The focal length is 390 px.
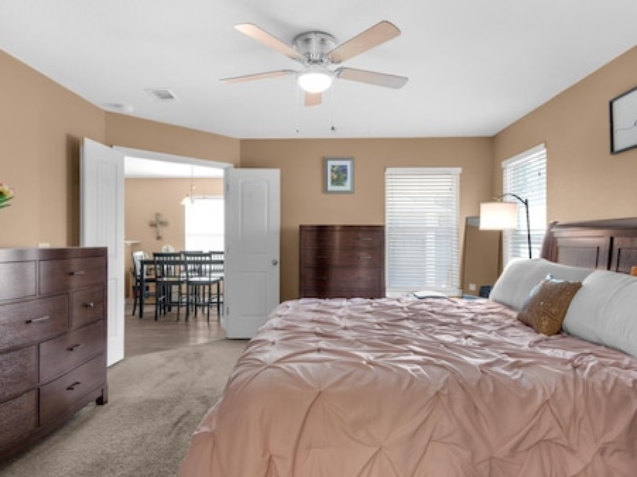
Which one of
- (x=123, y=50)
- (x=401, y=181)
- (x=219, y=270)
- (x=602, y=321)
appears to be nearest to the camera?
(x=602, y=321)

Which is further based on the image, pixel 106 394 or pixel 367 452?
pixel 106 394

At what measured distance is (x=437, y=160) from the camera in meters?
4.89

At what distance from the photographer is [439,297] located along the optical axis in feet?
12.6

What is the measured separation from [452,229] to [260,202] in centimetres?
241

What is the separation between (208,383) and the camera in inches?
129

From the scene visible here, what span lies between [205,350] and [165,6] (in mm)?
3276

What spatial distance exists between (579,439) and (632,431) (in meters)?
0.16

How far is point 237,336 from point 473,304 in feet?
9.55

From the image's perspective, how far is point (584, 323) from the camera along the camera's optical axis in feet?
6.14

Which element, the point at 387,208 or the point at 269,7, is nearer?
the point at 269,7

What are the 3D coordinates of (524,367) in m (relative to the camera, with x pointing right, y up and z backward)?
(0.76, -0.48, -1.45)

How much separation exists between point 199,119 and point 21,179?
178 cm

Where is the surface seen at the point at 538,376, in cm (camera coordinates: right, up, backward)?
(76, -48, -136)

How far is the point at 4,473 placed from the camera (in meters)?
1.98

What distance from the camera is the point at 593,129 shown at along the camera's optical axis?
299cm

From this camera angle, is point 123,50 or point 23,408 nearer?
point 23,408

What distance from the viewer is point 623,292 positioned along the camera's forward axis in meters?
1.78

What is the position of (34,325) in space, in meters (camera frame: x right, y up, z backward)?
(-1.60, -0.49, -2.17)

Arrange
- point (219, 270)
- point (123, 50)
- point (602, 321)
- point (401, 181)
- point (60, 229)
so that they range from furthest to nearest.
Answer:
point (219, 270), point (401, 181), point (60, 229), point (123, 50), point (602, 321)

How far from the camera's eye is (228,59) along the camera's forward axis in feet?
8.99

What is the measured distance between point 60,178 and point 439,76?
3.28 meters

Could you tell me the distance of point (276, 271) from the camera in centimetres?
477
